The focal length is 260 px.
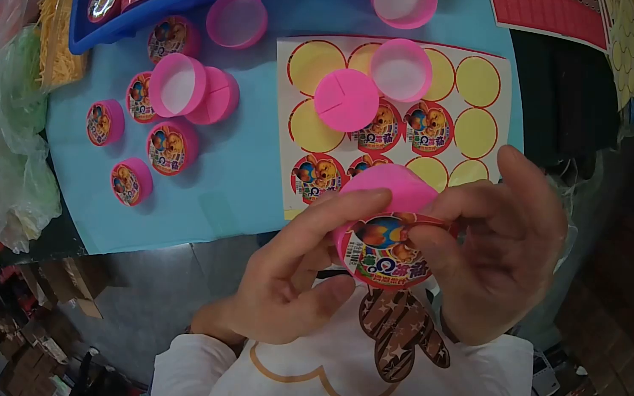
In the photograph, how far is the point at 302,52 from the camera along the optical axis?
0.235 metres

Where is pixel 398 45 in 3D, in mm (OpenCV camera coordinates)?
(80, -151, 217)

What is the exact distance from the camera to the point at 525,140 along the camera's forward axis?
0.262 metres

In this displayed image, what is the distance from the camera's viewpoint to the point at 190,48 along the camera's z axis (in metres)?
0.234

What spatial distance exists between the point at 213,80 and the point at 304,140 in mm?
120

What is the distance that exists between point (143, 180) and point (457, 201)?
34.9 centimetres

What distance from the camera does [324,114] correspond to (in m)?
0.247

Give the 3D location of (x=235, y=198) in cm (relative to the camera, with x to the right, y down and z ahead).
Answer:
(-9.8, 0.1, 30.6)

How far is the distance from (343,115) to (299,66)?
7.0cm

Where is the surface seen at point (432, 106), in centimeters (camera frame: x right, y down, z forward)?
(13.1, -10.2, 26.0)

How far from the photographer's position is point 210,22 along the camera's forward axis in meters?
0.214

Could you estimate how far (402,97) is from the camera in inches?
10.01

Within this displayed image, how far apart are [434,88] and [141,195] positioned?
0.388 metres

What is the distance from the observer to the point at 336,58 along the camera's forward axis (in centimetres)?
24.5

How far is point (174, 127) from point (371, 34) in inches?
9.45

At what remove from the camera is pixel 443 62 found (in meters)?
0.238

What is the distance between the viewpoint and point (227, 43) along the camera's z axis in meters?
0.223
